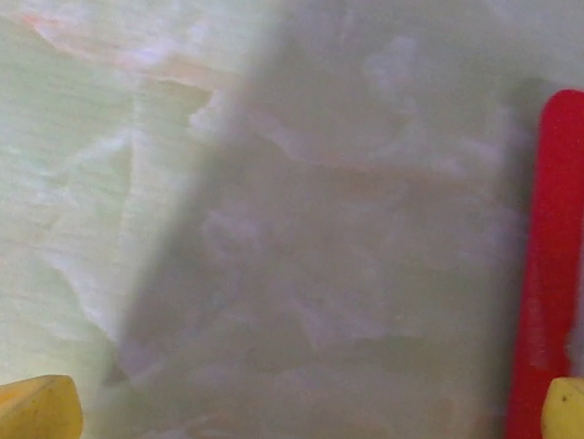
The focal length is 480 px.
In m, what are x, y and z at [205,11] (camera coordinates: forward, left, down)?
(0.108, 0.019, -0.046)

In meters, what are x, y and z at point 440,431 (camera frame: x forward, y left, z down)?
(0.103, -0.032, 0.046)

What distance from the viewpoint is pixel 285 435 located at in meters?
0.10

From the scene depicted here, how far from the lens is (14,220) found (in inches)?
4.01

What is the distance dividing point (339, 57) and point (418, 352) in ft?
0.22

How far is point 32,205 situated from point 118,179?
0.02 m

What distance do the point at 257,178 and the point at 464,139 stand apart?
0.05 metres

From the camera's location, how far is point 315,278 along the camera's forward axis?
10.4 cm

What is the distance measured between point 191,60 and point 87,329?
6.2 centimetres

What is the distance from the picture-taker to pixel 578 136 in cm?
10.0

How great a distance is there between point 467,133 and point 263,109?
4.7 centimetres

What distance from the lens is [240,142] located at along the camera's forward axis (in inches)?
4.17

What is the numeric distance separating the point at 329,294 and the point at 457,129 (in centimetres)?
4.7

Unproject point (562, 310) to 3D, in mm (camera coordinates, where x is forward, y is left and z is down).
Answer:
(97, -56, 19)

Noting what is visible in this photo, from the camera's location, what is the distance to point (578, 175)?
9.9 centimetres

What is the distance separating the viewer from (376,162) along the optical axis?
107 millimetres

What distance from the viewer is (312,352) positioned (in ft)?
0.34

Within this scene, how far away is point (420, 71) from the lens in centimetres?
11.0
